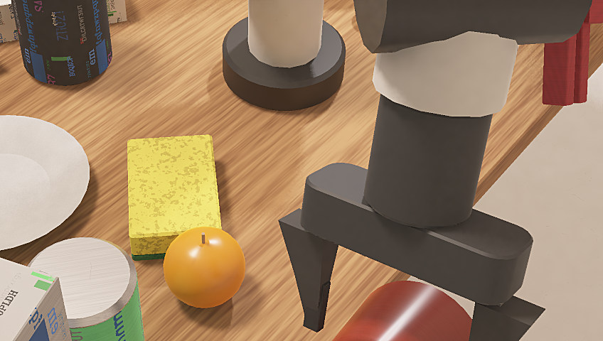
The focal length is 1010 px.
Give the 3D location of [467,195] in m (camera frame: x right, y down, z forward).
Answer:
(0.084, 0.013, 0.516)

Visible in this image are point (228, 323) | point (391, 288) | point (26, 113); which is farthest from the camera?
point (26, 113)

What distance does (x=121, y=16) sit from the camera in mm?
1011

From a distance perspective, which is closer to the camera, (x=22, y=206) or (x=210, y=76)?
(x=22, y=206)

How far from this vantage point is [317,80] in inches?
36.09

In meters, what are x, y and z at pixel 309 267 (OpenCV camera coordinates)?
(0.005, 0.056, 0.583)

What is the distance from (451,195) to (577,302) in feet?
4.436

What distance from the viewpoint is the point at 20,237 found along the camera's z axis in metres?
0.797

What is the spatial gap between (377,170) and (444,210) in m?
0.039

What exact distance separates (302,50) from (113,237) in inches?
9.55

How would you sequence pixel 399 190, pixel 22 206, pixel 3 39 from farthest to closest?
pixel 3 39, pixel 22 206, pixel 399 190

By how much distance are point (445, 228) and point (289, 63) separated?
42.8cm

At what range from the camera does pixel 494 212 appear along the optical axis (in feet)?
6.295

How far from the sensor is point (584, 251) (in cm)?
186.2

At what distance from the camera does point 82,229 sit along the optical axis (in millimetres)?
825

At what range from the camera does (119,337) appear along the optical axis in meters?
0.658

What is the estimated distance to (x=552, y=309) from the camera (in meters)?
1.765

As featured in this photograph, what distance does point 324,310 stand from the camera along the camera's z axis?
59.6 centimetres

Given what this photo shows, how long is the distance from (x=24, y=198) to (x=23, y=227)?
0.124ft

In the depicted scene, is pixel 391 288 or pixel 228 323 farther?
pixel 228 323

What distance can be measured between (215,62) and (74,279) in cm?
37.5

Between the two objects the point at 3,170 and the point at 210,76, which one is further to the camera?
the point at 210,76

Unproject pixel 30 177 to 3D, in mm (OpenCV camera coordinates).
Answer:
(-228, 6, 857)
